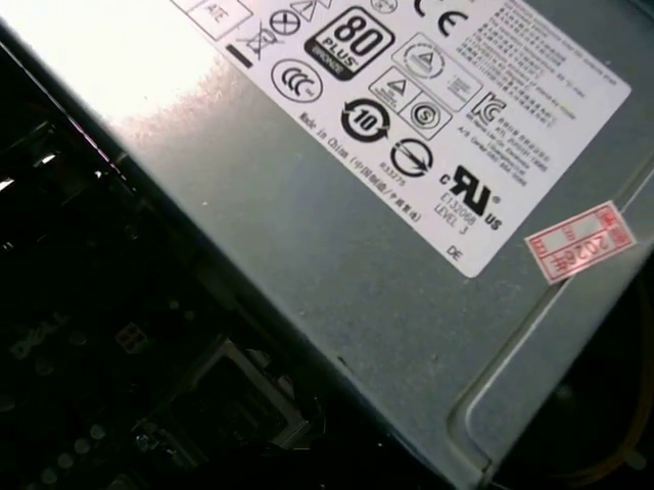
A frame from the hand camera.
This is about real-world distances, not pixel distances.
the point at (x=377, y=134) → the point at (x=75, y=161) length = 6 inches.
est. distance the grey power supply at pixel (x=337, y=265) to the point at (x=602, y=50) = 2 inches.
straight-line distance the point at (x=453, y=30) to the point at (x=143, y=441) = 7 inches.
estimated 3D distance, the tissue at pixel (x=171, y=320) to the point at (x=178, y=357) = No tissue in view.
